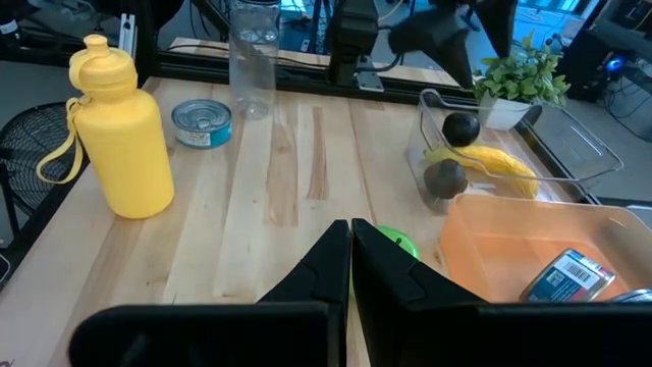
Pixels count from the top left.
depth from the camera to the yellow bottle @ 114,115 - 0.294 meters
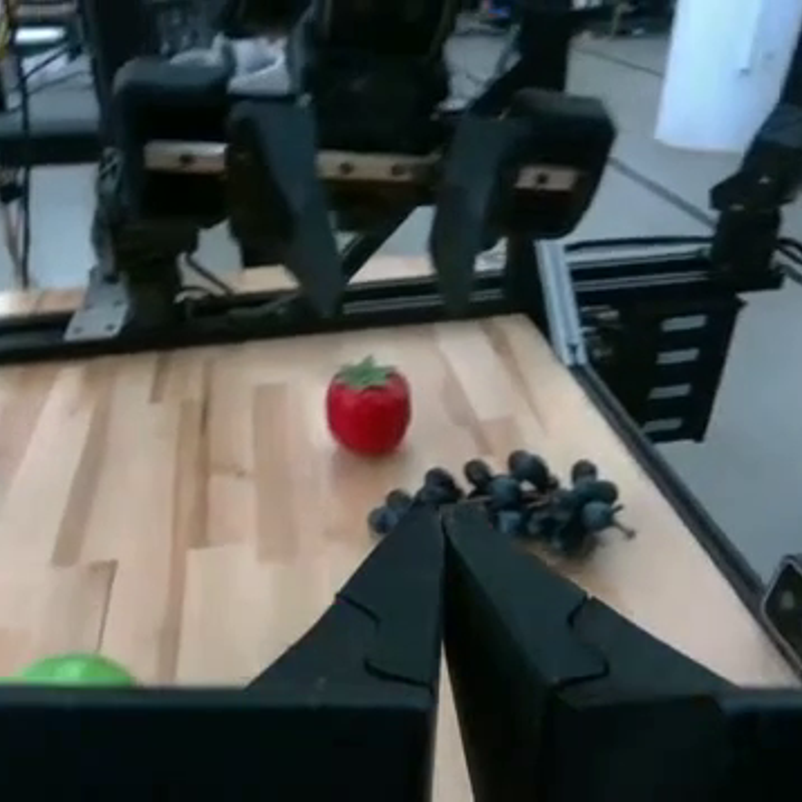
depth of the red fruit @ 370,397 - 0.508 meters
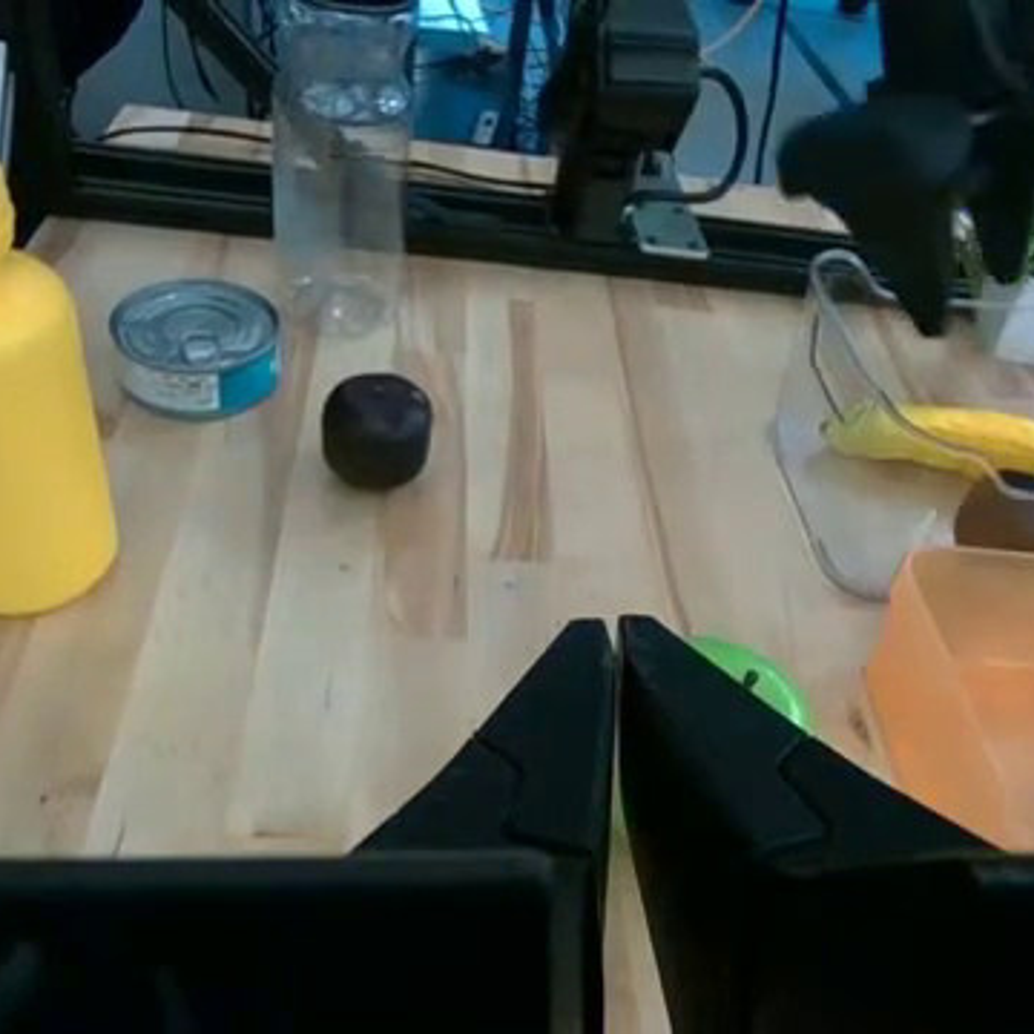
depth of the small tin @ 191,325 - 0.489 meters
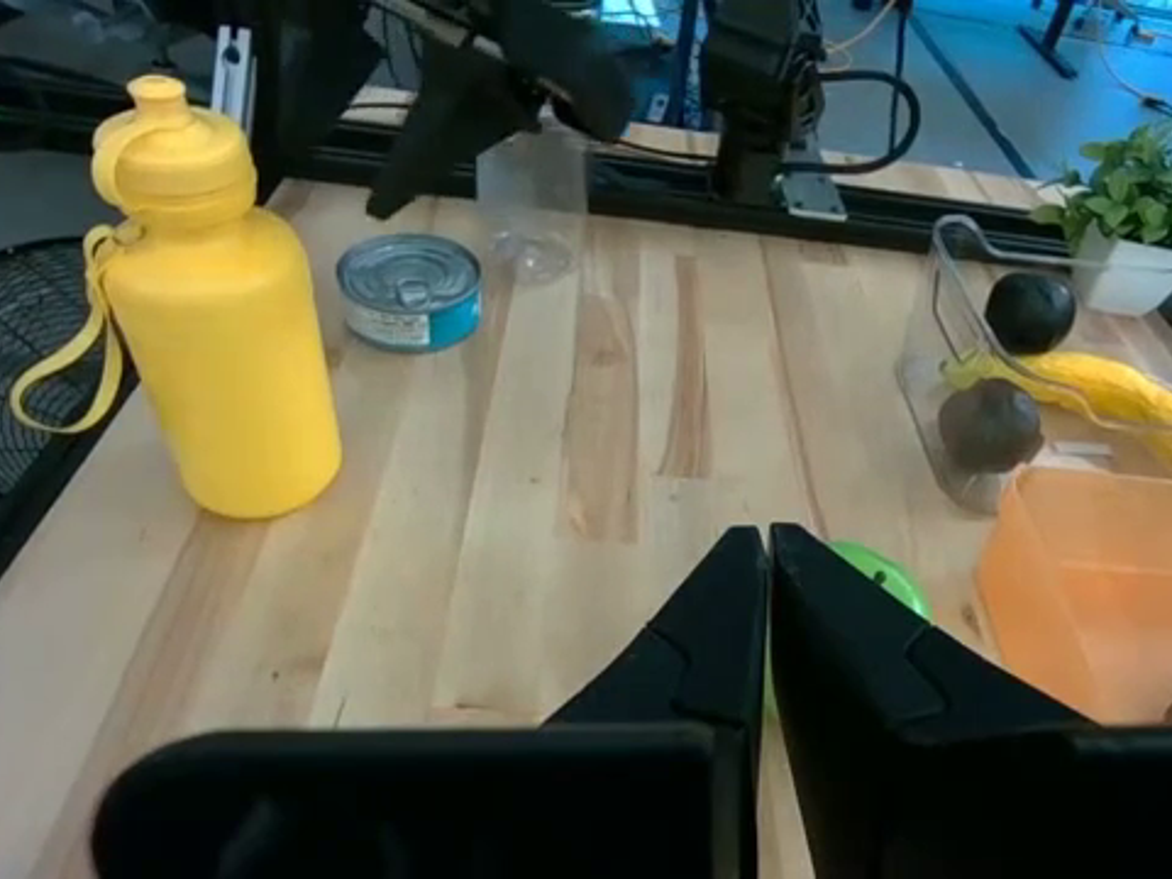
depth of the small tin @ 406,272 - 0.488 meters
